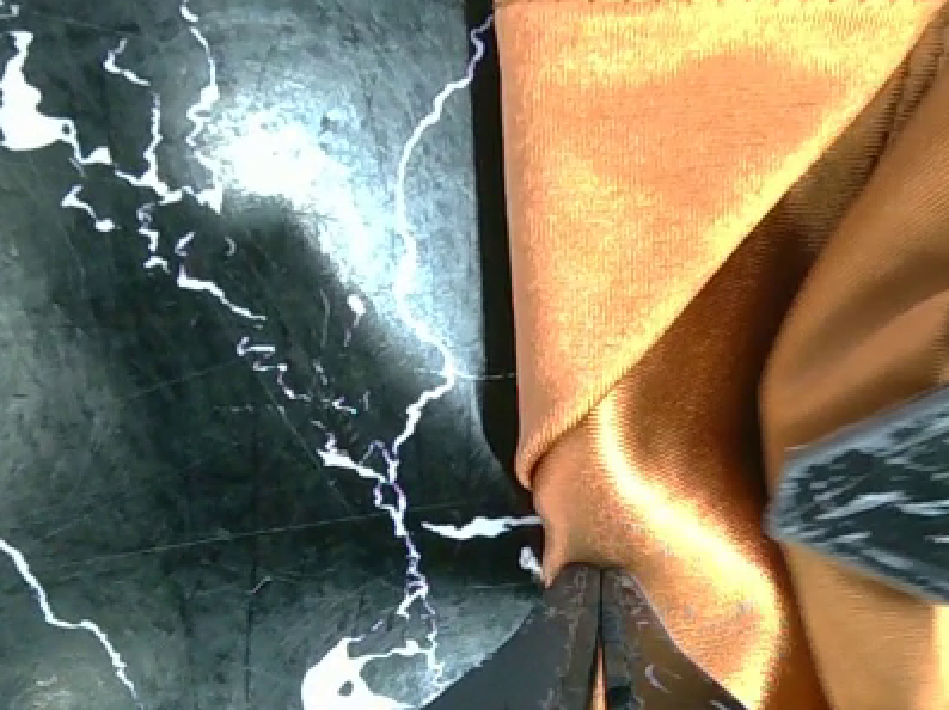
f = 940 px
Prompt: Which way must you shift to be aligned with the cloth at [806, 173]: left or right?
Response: Looks like right.

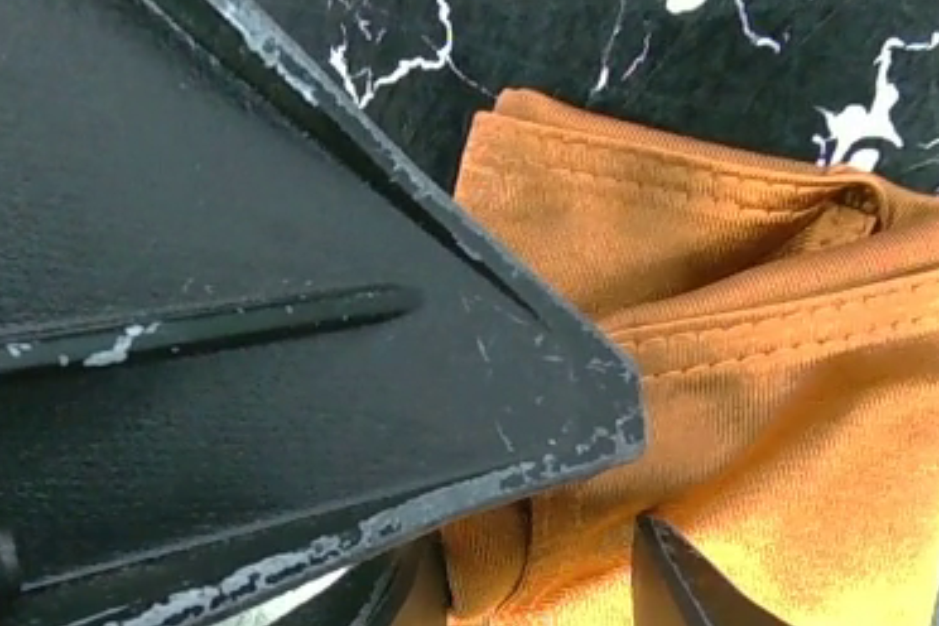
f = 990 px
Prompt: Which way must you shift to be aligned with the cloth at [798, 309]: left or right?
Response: Looks like right.

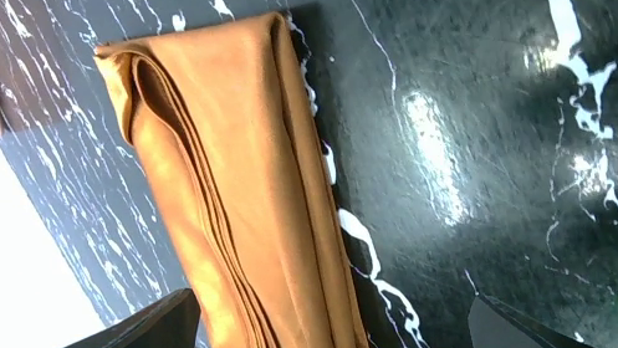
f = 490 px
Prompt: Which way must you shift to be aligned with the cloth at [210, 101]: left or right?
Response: Looks like left.

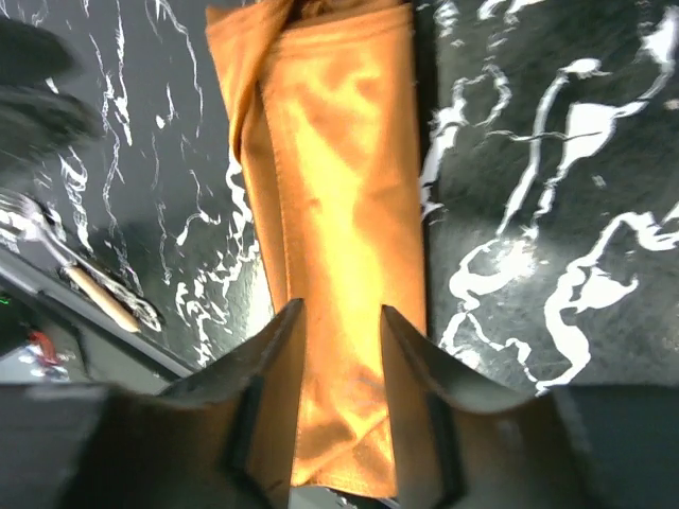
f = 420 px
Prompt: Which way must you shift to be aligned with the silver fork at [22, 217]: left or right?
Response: Looks like left.

